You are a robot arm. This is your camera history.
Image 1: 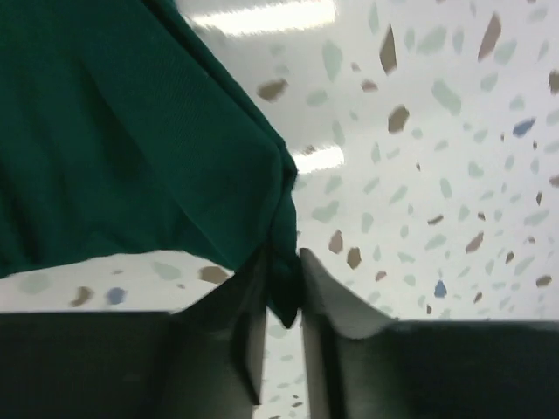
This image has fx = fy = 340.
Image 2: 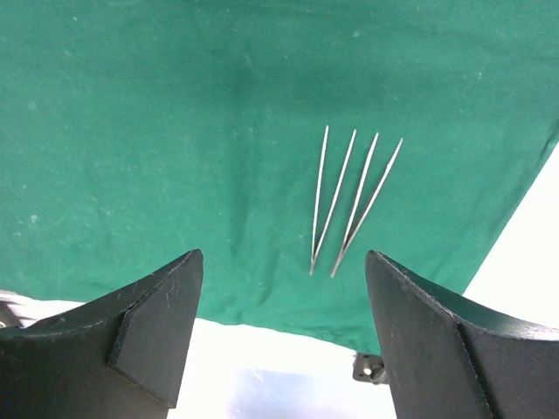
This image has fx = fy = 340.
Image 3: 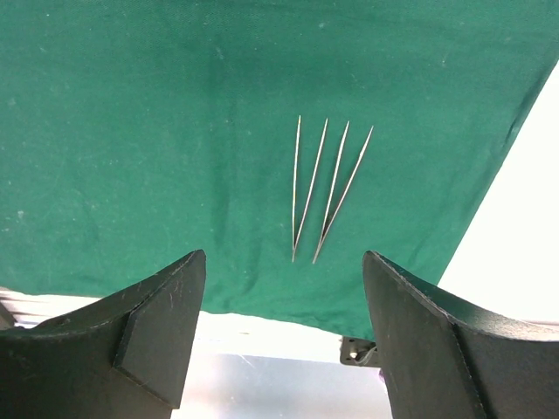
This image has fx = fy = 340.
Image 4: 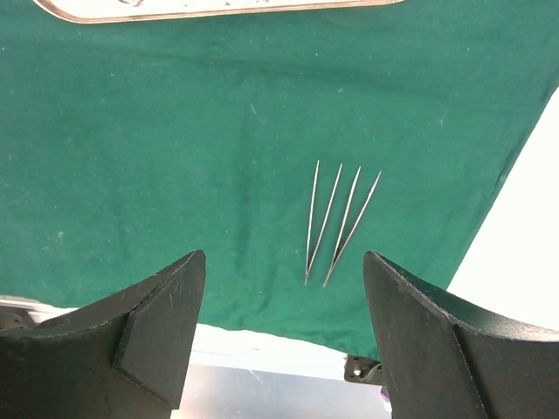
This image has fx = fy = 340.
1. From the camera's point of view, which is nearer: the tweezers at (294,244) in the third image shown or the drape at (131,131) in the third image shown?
The drape is nearer the lens.
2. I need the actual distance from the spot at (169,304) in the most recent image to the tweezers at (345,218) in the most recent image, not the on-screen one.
Just about 7.9 inches.
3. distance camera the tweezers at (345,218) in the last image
Roughly 11.1 inches.
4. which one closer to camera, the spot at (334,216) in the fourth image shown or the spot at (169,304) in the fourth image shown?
Closer: the spot at (169,304) in the fourth image shown
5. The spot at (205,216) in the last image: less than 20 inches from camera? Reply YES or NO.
YES
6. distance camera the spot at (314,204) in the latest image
11.0 inches or so.
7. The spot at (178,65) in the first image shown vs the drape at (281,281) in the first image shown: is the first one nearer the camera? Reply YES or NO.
NO
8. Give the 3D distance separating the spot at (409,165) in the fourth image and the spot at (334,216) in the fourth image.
2.8 inches or so.
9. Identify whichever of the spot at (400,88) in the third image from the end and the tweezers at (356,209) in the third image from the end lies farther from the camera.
Looks like the tweezers at (356,209) in the third image from the end.
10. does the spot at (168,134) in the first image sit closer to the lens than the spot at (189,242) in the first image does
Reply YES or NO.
YES
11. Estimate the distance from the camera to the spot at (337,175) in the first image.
The depth is 9.7 inches.
